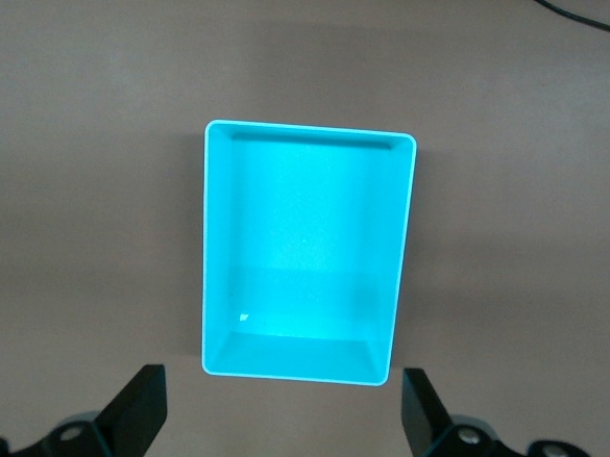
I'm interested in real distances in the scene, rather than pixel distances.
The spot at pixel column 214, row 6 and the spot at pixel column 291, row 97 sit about 0.152 m from each other.
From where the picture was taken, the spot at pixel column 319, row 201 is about 0.572 m away.
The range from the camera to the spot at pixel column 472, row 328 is 0.604 m.
